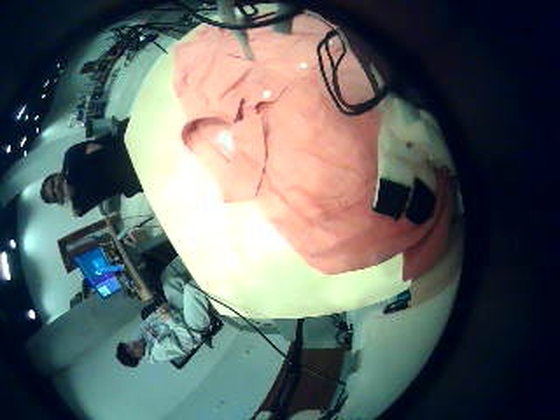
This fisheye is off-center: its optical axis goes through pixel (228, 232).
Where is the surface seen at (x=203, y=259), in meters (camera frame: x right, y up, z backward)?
(-0.064, -0.069, -0.329)

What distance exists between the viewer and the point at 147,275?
1804 millimetres

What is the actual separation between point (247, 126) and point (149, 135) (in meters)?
0.303

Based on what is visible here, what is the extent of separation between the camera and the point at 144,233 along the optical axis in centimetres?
231.8

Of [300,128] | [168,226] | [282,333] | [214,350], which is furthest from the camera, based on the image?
[214,350]

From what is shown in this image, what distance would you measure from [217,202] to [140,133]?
13.79 inches

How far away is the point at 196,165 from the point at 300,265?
10.02 inches

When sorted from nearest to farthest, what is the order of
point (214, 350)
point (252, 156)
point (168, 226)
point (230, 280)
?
point (252, 156) → point (230, 280) → point (168, 226) → point (214, 350)

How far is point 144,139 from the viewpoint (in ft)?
0.932

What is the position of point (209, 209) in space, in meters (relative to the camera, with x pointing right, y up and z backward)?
(-0.038, 0.047, -0.252)

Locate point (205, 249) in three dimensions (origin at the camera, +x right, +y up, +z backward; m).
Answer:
(-0.055, -0.039, -0.308)

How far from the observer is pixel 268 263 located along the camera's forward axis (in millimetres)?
226

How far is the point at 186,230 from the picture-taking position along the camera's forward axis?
32.1 cm

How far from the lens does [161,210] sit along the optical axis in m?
0.355

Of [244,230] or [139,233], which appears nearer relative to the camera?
[244,230]

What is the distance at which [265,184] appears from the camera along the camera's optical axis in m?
0.161

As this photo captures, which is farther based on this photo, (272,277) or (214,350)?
(214,350)

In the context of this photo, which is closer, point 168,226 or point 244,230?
point 244,230

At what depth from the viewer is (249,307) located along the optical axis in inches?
12.14

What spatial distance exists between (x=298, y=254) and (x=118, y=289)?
2265mm

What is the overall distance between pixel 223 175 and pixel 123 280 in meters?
2.187

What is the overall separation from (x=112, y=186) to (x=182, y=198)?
93.3 cm

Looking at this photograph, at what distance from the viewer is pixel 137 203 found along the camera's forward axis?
2187mm
